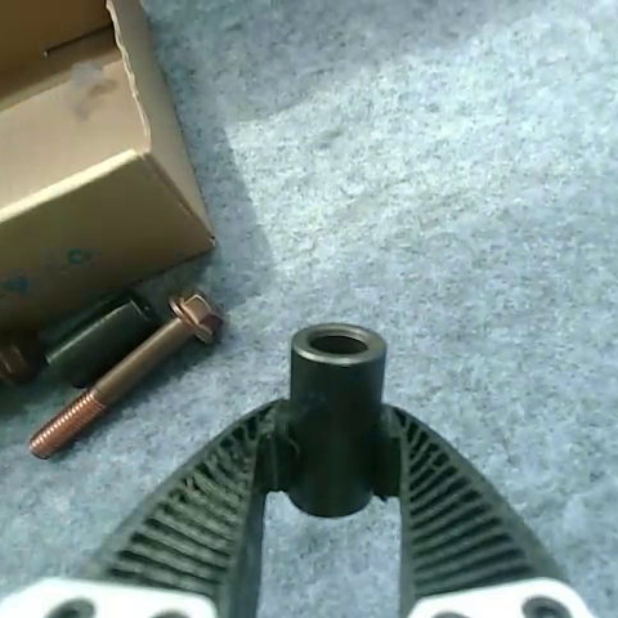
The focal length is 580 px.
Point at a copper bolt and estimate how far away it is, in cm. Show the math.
Position in the image: (198, 318)
Endpoints: (65, 446), (210, 302)
Apparent size = √((210 - 65)² + (446 - 302)²) = 204 px
Real size ≈ 6.9 cm
Distance from the camera = focal length × real size / apparent size = 580 × 6.9 / 204 = 19.6 cm
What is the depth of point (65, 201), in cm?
17.0
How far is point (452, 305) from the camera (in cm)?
18.7
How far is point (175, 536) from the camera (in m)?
0.08
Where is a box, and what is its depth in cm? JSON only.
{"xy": [70, 200], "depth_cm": 17.0}
